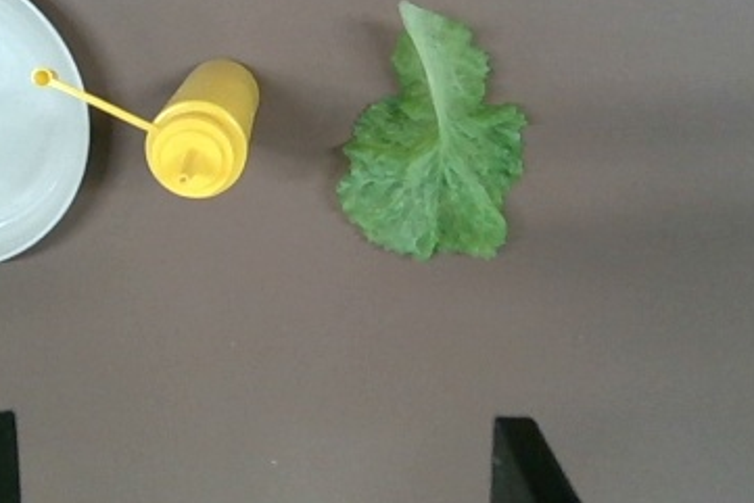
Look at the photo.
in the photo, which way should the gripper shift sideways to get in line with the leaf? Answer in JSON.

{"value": "right"}

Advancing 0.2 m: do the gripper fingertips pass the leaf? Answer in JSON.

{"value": false}

